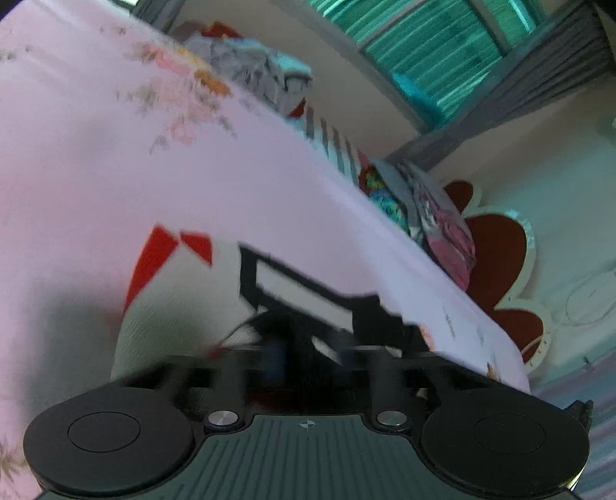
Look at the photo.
**Question:** Please report the distance between the lens and the headboard at [497, 262]. (in centimetres)
**Answer:** 135.7 cm

**Question:** camera to the pink floral bedsheet at [116, 162] distance pls
(in centimetres)
**Answer:** 14.8 cm

**Question:** distance camera point [420, 331]
(in centimetres)
**Answer:** 33.8 cm

**Question:** what depth is point [464, 279] at
(in centimetres)
**Answer:** 117.9 cm

**Question:** Measure how far the headboard at [497, 262] and the pink floral bedsheet at [116, 162] are from each other. (in centimetres)
**Answer:** 168.3 cm

**Question:** Is the gap between the camera and point [216, 139] smaller than 10 cm? Reply YES or NO.
**Answer:** NO

**Question:** Point [171, 124] or point [354, 130], farther from camera?
**Answer:** Point [354, 130]

**Question:** Distance, point [420, 331] to point [464, 279]? (in centimetres)
**Answer:** 101.6 cm

